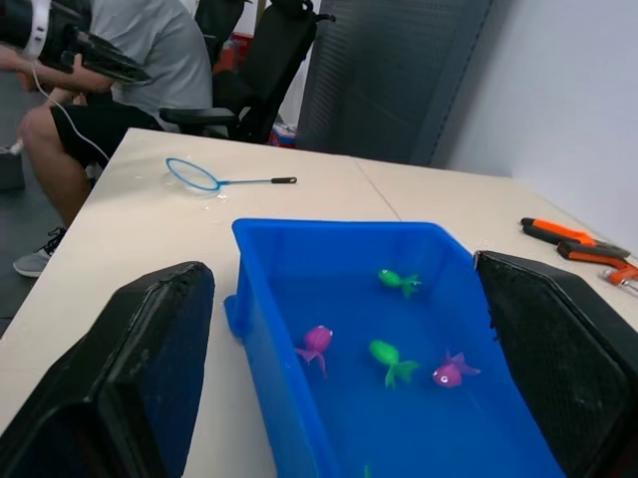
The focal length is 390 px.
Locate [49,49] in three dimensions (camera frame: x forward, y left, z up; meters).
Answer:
(0.381, 0.268, 0.185)

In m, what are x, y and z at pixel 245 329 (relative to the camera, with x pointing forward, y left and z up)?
(0.293, 0.055, -0.070)

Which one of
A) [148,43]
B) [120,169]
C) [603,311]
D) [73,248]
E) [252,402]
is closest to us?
[603,311]

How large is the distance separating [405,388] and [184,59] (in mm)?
1057

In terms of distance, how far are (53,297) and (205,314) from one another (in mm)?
291

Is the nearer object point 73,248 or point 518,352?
point 518,352

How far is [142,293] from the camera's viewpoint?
0.072 metres

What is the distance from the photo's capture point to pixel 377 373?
0.943ft

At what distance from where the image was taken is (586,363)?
6.2 centimetres

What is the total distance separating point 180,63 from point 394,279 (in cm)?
95.9

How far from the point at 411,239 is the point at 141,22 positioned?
965mm

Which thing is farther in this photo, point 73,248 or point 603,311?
point 73,248

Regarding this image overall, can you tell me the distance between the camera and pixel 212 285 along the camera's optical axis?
0.101 meters

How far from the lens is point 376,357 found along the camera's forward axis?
0.296m

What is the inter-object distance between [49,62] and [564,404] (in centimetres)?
49.7

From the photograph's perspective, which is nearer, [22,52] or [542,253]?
[22,52]

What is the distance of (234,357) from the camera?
0.959ft

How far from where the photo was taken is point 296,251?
31.4 cm

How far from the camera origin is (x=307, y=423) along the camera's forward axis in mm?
174

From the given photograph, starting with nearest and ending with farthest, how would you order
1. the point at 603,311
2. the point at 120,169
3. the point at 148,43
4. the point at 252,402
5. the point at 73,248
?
the point at 603,311
the point at 252,402
the point at 73,248
the point at 120,169
the point at 148,43

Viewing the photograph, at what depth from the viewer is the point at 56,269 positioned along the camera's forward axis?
0.341m

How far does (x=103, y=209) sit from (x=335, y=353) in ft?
1.035

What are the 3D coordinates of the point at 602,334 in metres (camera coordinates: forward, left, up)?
(0.061, -0.045, -0.016)
